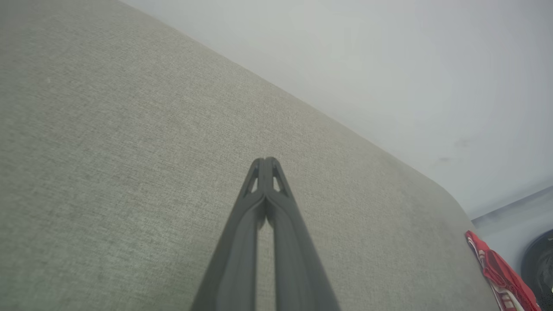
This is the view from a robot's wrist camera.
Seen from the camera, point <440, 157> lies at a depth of 77.3 cm.
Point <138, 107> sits 21.6 cm from the camera.
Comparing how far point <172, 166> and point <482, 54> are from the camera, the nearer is point <172, 166>.
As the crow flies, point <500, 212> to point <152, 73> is 143.7 cm.
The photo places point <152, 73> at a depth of 26.0 cm.
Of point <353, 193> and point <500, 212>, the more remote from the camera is point <500, 212>.
